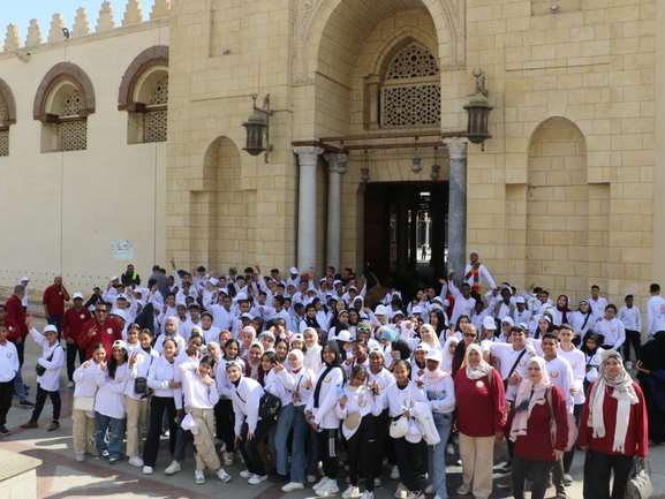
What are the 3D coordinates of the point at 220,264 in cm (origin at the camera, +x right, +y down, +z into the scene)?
(-245, 33, 1504)

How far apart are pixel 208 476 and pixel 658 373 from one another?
16.8 ft

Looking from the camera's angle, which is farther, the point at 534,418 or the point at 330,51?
the point at 330,51

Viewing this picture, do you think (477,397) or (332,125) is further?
(332,125)

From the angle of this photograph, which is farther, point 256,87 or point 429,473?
point 256,87

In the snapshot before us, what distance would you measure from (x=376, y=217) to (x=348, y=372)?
8961mm

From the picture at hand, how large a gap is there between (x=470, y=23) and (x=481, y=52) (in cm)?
58

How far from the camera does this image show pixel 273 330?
26.7 ft

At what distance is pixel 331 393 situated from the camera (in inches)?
249

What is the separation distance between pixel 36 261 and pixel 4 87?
5219mm

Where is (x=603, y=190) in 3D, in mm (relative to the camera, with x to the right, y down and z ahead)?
(4612, -1001, 11746)

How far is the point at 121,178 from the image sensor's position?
17475 millimetres

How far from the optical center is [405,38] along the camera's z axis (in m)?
14.7

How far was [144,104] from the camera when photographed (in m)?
17.5

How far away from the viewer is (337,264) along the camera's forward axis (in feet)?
48.0

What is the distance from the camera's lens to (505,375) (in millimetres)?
6990

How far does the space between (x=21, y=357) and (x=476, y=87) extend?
878 cm

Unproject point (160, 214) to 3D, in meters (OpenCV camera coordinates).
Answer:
(-4.19, -0.84, 16.73)

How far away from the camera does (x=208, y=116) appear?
14676 millimetres

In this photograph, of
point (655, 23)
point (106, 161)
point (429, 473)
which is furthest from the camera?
point (106, 161)

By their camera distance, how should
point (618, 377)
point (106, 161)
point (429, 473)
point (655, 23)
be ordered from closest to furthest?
1. point (618, 377)
2. point (429, 473)
3. point (655, 23)
4. point (106, 161)

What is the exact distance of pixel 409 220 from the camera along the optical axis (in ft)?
55.6

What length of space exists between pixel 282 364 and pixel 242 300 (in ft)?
11.7
